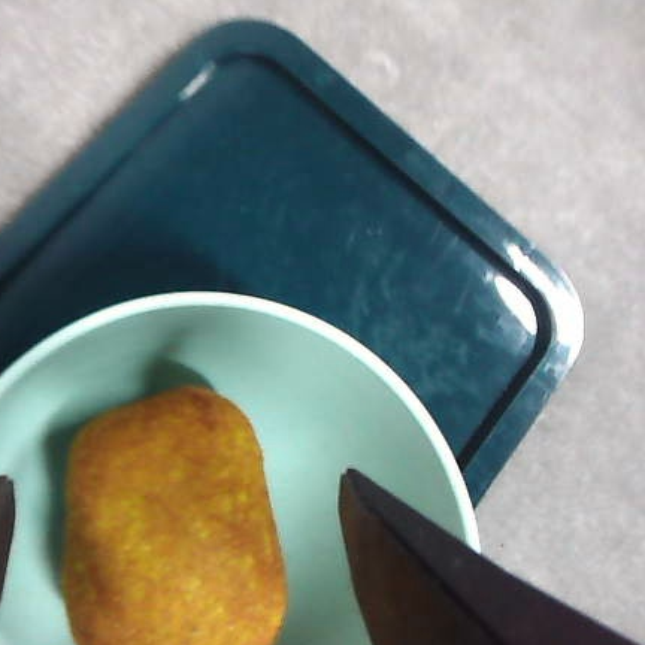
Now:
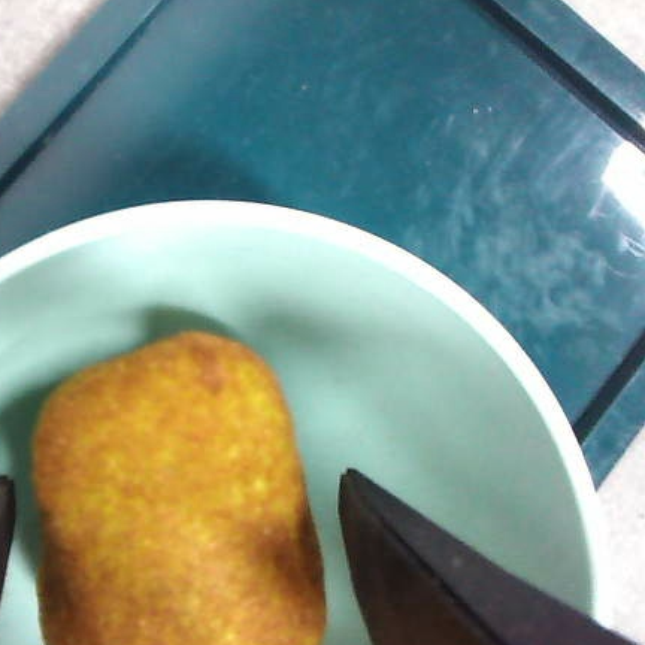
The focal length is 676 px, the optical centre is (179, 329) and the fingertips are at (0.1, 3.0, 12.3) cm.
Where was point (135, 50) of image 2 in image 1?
[116, 178]
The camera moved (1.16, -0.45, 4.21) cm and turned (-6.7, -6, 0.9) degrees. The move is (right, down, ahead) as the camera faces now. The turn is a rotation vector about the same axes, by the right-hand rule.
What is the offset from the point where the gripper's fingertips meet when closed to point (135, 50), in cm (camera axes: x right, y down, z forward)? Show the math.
Same point in image 1: (116, 178)
Lens distortion: small
Without the rotation = (116, 178) rotated by (6.7, 6, -0.9) degrees = (183, 94)
Disparity in x = 183 - 135 = 48 px
Pixels from centre = 183 - 179 = 4 px
Depth = (focal length * move right - pixels from centre * move ahead) / disparity = (676 * 1.16 - 4 * 4.21) / 48 = (784.16 - 16.84) / 48 = 767.32 / 48 = 16.0 cm
Right of the camera = (x - centre x) * depth / focal length = (135 - 179) * 16.0 / 676 = -1.0 cm
Down from the camera = (y - centre y) * depth / focal length = (50 - 329) * 16.0 / 676 = -6.6 cm
Offset = (right, down, depth) - fingertips = (-1.0, -6.6, 16.0) - (0.1, 3.0, 12.3) = (-1.1, -9.6, 3.7) cm
Between the fingers? no
